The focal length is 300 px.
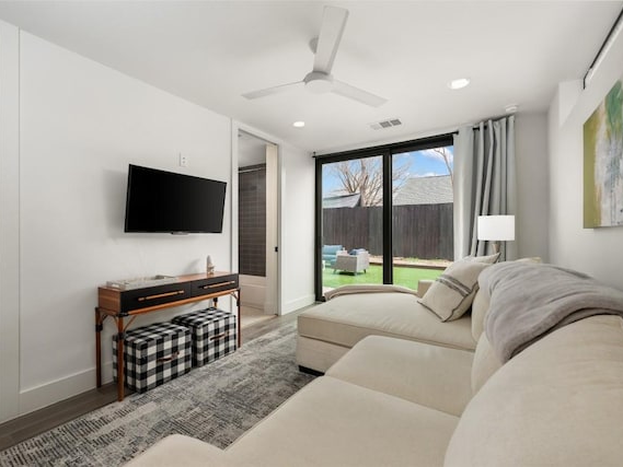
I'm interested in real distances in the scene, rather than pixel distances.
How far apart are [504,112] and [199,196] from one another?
3.28m

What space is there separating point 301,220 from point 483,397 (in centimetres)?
404

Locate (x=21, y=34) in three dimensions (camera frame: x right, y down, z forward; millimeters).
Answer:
(-1866, -1282, 1910)

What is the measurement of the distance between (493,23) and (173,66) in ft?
7.41

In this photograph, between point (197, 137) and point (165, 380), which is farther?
point (197, 137)

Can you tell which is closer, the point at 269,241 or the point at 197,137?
the point at 197,137

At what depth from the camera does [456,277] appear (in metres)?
2.13

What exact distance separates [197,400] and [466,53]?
10.1 ft

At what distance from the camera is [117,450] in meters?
1.55

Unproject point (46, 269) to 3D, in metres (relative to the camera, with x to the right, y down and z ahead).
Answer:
(-1.79, 0.24, 2.01)

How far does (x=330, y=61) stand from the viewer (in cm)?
195

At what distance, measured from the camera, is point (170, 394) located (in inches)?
81.5

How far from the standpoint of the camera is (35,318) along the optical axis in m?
1.96

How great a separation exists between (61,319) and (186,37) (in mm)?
2123

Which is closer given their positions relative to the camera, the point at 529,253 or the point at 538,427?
the point at 538,427

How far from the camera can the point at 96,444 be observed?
1591 millimetres

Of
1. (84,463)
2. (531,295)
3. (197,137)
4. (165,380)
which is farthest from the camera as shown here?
(197,137)

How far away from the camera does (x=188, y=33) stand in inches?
76.1

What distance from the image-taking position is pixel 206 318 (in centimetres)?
268

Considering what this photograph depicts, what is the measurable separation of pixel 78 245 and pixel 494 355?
8.61 feet

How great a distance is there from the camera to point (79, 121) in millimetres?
2178

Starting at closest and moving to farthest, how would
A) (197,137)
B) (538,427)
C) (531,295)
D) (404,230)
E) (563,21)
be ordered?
(538,427) → (531,295) → (563,21) → (197,137) → (404,230)

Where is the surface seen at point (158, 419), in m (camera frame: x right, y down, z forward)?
(-0.93, 1.13, 1.80)
